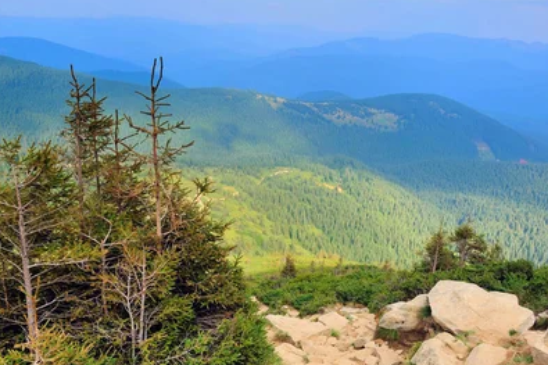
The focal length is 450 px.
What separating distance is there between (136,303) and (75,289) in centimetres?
289

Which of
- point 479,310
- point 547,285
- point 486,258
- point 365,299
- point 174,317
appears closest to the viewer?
point 174,317

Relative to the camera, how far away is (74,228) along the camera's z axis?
16.9 m

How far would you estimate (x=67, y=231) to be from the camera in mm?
16583

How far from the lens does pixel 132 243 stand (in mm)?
15457

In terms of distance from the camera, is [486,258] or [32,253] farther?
[486,258]

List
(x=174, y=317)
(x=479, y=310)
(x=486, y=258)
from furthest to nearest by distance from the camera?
(x=486, y=258) → (x=479, y=310) → (x=174, y=317)

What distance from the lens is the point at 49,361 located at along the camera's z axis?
37.9ft

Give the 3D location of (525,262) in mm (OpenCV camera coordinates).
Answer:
(14761, 4751, 25437)

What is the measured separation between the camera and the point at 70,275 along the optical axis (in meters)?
15.5

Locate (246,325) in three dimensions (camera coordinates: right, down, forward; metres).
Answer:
(-0.89, 4.79, 15.40)

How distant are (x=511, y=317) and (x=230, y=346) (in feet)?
36.0

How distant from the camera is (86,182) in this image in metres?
19.5

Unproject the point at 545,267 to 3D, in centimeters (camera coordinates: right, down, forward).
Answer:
(1618, 506, 2564)

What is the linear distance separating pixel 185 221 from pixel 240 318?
3.92 m

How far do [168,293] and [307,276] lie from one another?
29368 mm

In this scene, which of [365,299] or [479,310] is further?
[365,299]

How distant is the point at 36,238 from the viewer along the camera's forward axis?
1635cm

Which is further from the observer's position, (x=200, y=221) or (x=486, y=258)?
(x=486, y=258)

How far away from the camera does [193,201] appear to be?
17.5 meters

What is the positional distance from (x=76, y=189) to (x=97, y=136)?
3511mm

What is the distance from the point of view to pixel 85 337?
14219 millimetres

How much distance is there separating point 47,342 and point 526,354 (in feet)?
45.2
